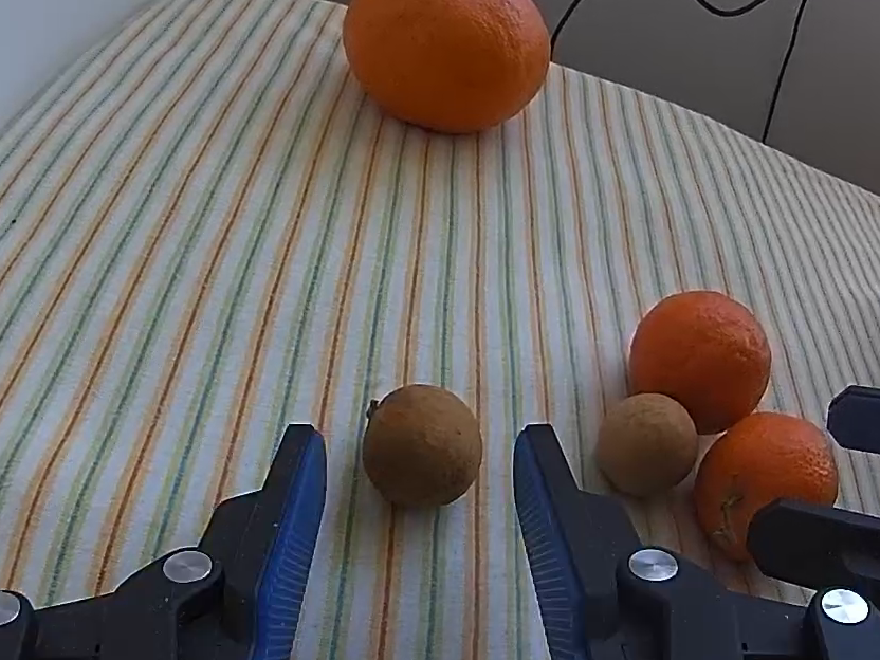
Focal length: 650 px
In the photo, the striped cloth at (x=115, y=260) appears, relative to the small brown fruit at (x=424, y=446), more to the left.
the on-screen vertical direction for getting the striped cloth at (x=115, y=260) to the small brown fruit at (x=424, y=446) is down
